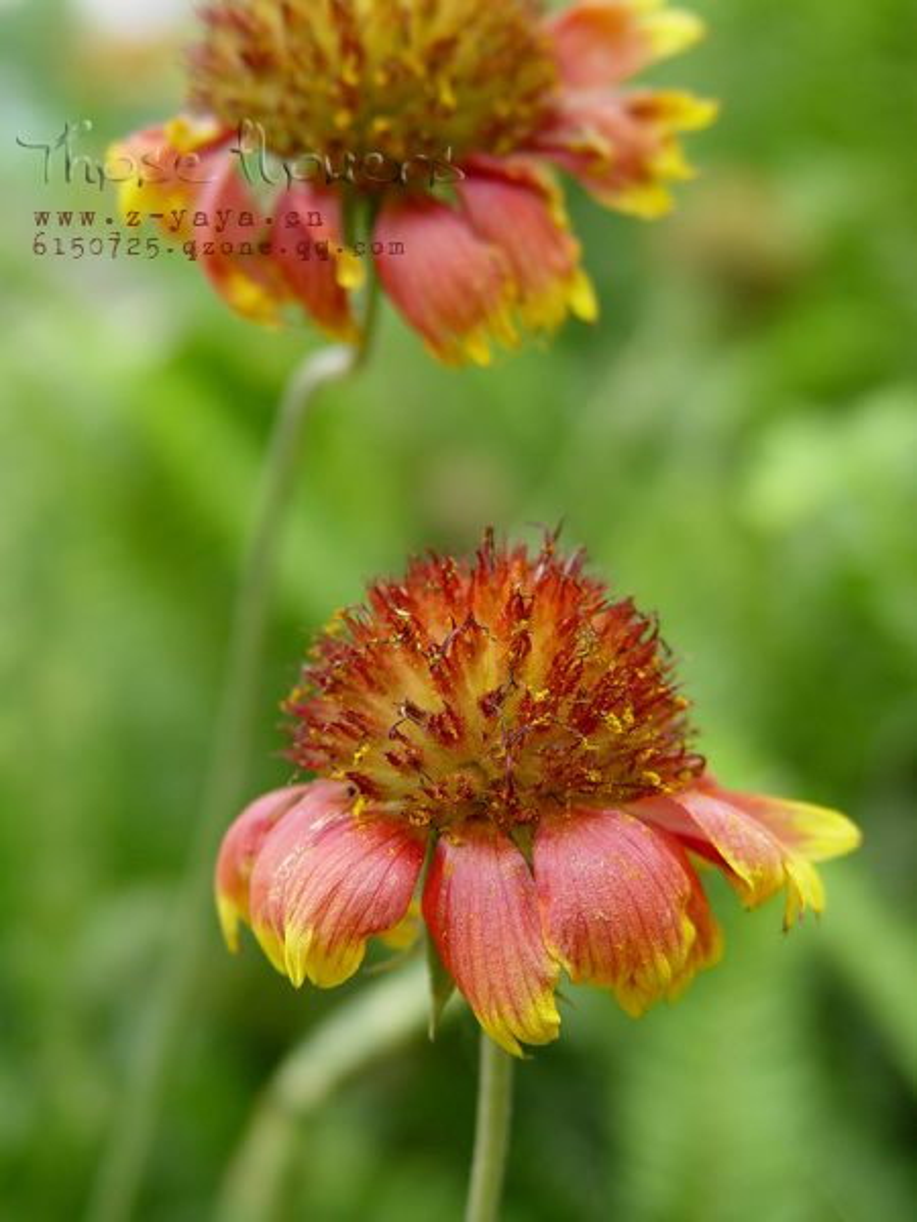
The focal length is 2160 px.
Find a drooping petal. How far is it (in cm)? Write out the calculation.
Pixel: (492, 933)
Edges: (457, 823), (520, 1053)
Apparent span = √((520 − 457)² + (1053 − 823)²) = 238 px
Actual span ≈ 1.4 cm
Depth = focal length × actual span ÷ apparent span = 2160 × 1.4 ÷ 238 = 12.7 cm
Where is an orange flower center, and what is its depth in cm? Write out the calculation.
Pixel: (494, 693)
Edges: (294, 693), (685, 701)
Apparent span = √((685 − 294)² + (701 − 693)²) = 391 px
Actual span ≈ 2.5 cm
Depth = focal length × actual span ÷ apparent span = 2160 × 2.5 ÷ 391 = 13.8 cm
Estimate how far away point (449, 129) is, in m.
0.169
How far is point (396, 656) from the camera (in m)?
0.138
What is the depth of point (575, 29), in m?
0.187
